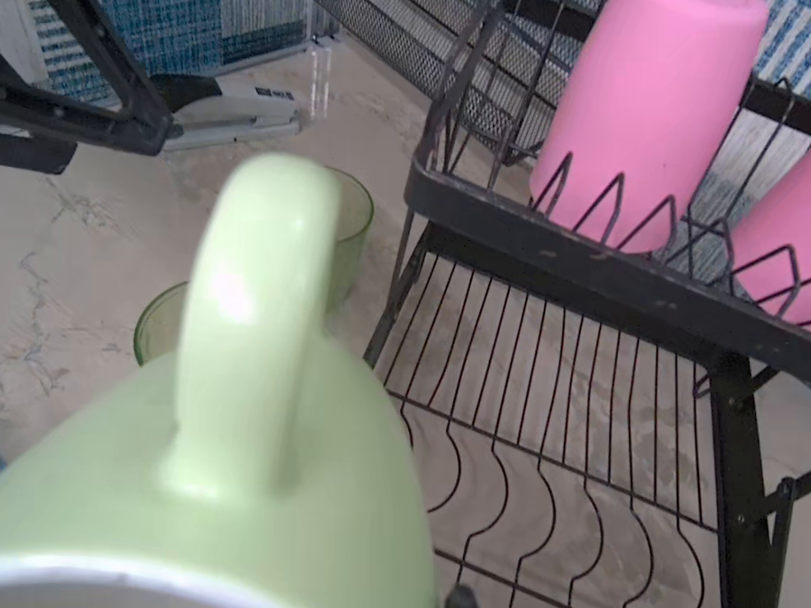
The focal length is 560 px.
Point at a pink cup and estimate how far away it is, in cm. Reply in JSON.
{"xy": [656, 84], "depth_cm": 23.2}
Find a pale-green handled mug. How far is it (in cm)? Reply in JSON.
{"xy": [135, 571], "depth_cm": 5.9}
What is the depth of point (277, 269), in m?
0.067
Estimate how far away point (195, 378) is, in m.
0.067
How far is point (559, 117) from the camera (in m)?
0.271
